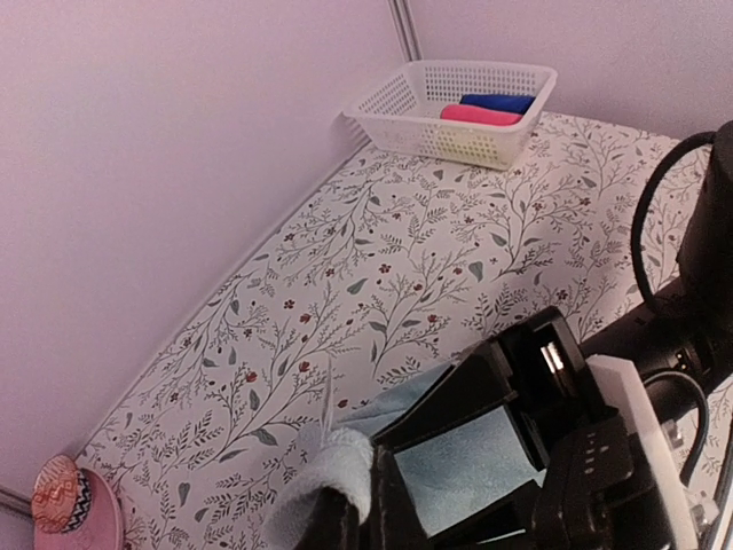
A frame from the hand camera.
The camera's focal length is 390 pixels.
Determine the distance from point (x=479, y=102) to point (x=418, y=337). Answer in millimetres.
~465 mm
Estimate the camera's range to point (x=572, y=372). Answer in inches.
About 4.9 in.
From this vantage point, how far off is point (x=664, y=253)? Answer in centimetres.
Somewhere near 40.7 cm.
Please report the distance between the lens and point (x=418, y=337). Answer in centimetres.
Looks like 44.6 cm.
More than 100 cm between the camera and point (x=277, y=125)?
Nope
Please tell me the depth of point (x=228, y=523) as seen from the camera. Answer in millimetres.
That's 347 mm.
